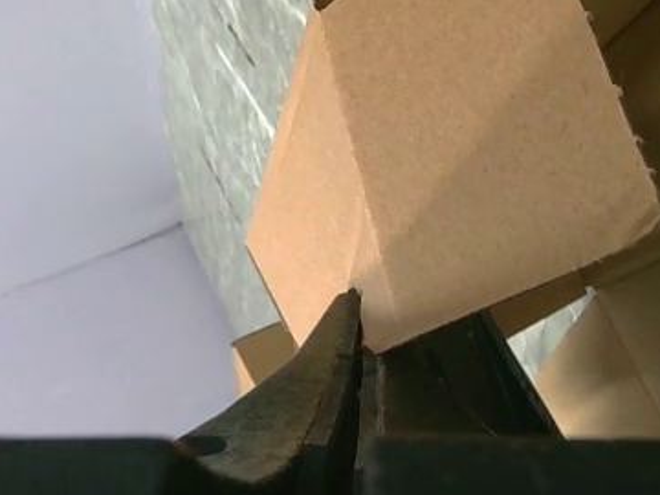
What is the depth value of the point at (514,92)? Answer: about 10.2 centimeters
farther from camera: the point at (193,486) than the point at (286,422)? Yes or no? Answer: no
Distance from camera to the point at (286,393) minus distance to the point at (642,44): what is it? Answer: about -8.6 centimeters
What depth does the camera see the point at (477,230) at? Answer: about 10.8 centimeters
